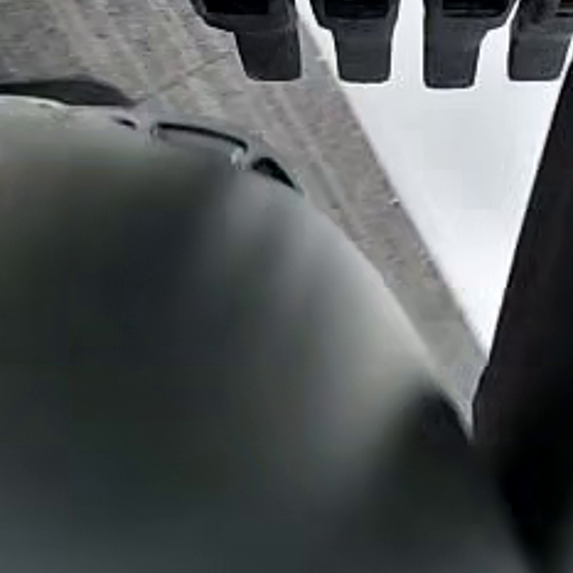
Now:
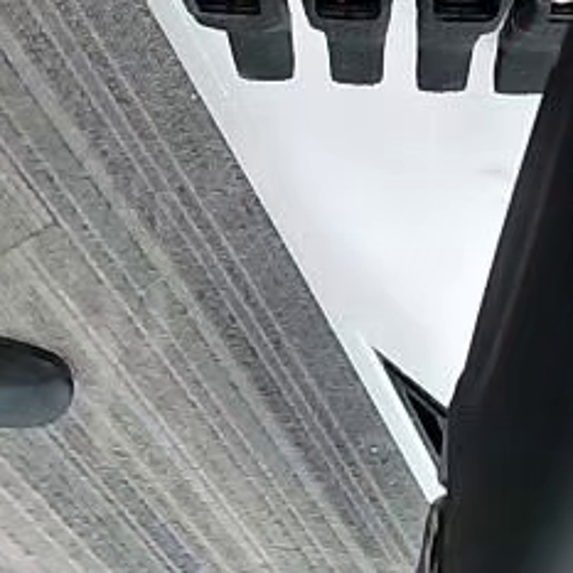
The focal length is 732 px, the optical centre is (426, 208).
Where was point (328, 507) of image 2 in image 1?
out of view
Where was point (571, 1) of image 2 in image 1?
on the gripper
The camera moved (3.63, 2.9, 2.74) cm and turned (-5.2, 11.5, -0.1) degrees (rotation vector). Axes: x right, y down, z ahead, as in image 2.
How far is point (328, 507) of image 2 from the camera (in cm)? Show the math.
In image 1: out of view, so can't triangulate
Depth ~ 79.5 cm
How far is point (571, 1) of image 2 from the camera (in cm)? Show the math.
In image 1: it moves with the camera, so can't triangulate
Depth ~ 10.8 cm
